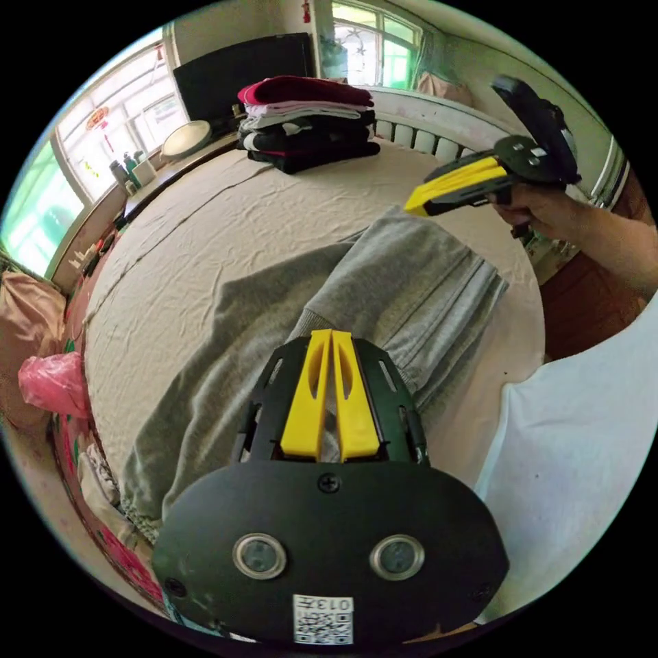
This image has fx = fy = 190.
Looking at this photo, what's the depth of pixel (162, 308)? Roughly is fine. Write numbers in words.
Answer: Ten inches
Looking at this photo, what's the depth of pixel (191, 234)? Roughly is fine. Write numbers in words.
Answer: Thirteen inches
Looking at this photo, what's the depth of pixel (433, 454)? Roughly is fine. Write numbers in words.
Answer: Seven inches
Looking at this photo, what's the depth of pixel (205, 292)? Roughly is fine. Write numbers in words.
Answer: Ten inches
